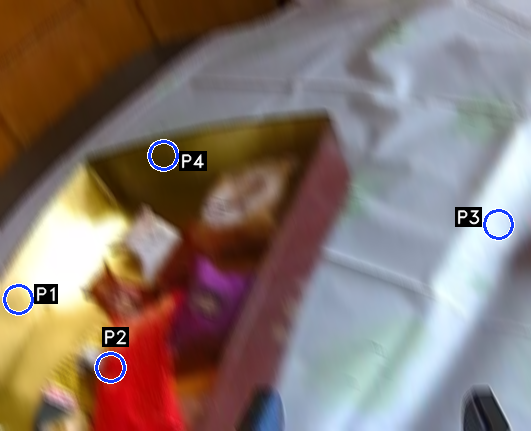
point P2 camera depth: 21.6 centimeters
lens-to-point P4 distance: 38.9 centimeters
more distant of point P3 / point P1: point P1
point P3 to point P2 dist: 22.9 centimeters
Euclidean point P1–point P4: 18.5 centimeters
